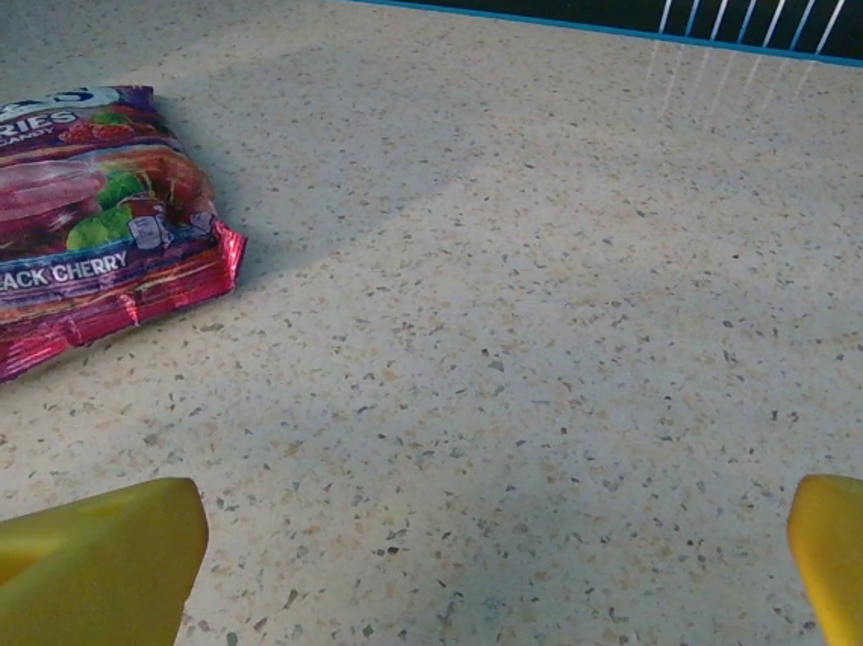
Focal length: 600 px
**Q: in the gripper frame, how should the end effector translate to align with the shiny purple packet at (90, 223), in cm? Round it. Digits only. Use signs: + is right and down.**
(-13, -1)

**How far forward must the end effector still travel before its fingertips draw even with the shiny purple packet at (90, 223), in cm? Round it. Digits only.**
11

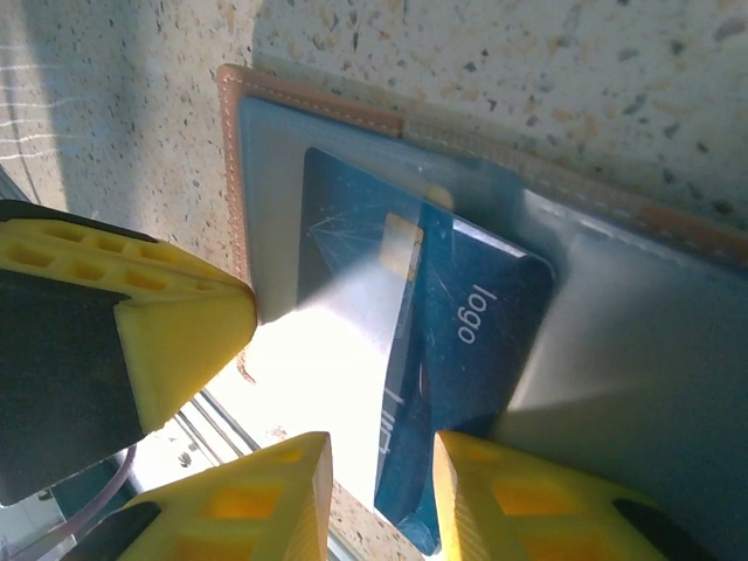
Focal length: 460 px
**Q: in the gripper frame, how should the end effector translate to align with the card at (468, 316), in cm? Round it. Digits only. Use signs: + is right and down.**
(1, -3)

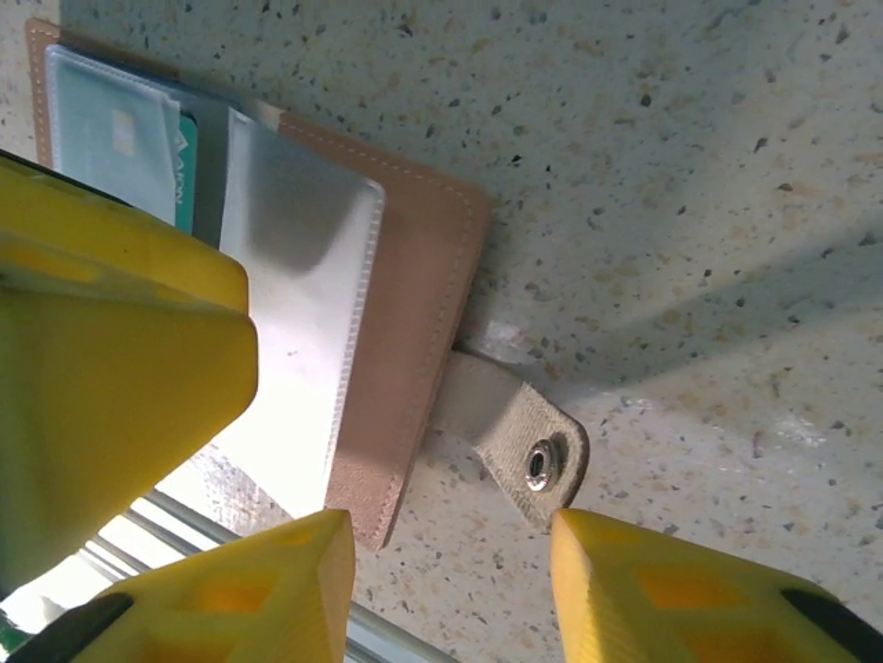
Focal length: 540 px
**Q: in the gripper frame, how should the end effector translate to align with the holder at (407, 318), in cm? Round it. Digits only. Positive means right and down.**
(-1, -2)

